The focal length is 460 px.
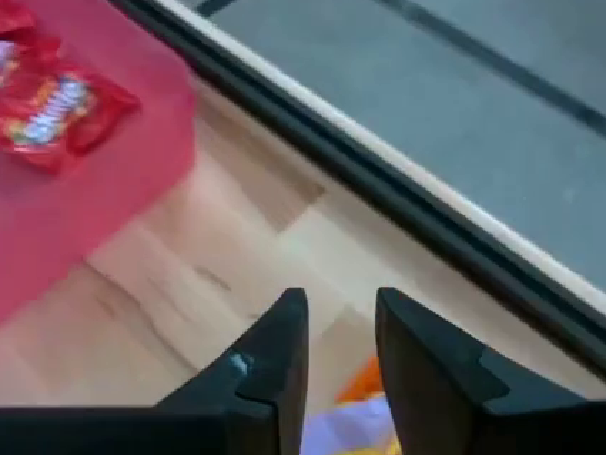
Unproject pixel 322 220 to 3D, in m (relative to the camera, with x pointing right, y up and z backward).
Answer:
(0.011, 0.004, -0.265)

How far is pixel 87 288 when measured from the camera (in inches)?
9.74

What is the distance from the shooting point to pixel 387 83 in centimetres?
143.6

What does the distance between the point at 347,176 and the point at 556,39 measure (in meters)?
1.610

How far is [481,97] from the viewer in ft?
4.612

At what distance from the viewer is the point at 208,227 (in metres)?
0.263

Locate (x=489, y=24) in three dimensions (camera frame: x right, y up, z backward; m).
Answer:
(0.629, 0.681, -1.553)

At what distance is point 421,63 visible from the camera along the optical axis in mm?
1473

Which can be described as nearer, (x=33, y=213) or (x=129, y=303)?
(x=33, y=213)

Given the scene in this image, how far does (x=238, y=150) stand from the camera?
0.943 feet

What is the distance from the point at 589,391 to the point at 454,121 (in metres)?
1.248

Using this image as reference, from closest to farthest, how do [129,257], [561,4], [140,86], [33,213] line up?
[33,213]
[129,257]
[140,86]
[561,4]

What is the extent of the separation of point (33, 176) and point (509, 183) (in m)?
1.231

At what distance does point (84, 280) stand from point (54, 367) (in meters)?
0.046

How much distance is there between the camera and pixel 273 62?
1480mm

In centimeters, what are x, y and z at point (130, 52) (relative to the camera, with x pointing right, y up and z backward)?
(-9.9, 10.0, -26.7)

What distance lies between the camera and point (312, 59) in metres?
1.487

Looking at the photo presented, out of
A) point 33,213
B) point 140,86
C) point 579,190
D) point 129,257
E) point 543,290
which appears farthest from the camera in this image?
point 579,190

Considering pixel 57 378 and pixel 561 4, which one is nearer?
pixel 57 378

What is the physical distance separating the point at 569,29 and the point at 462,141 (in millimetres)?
642

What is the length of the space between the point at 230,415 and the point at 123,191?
224mm

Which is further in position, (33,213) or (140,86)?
(140,86)

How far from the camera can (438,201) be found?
0.247 meters
